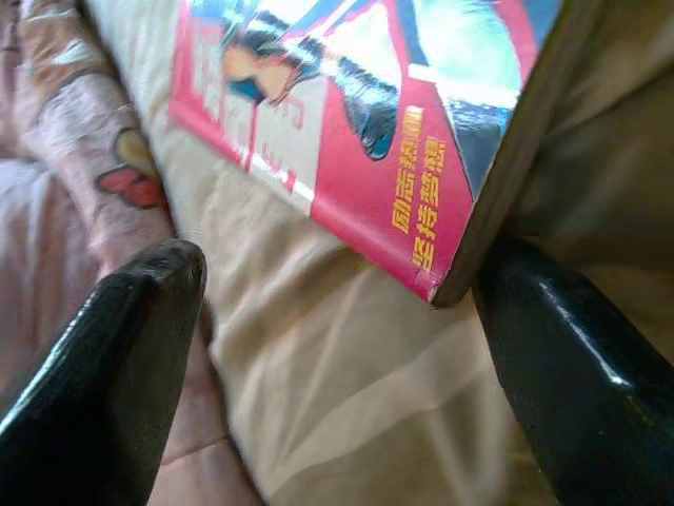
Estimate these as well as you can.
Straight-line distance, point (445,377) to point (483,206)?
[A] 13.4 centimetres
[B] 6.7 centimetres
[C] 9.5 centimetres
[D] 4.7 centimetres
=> D
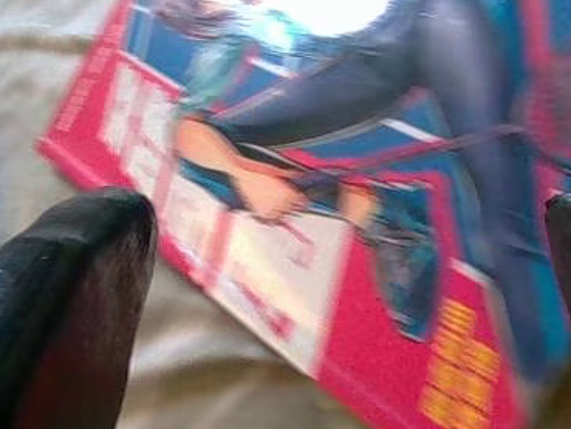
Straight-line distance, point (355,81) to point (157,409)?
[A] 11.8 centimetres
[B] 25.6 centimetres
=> A
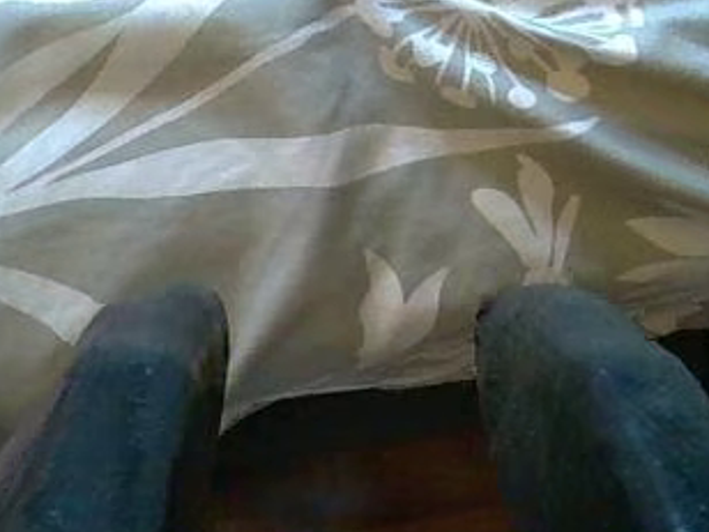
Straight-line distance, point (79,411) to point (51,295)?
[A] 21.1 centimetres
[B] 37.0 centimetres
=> A
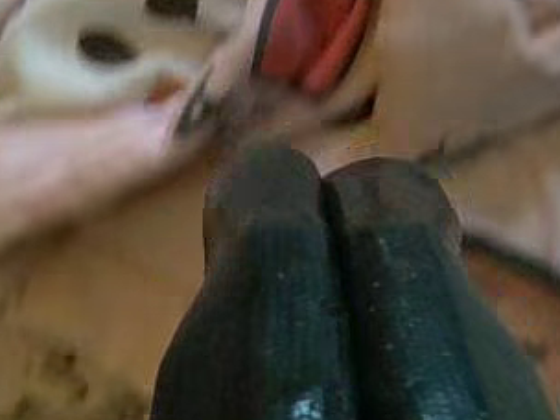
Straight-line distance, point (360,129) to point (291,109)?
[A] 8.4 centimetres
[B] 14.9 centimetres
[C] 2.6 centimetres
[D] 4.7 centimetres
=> C
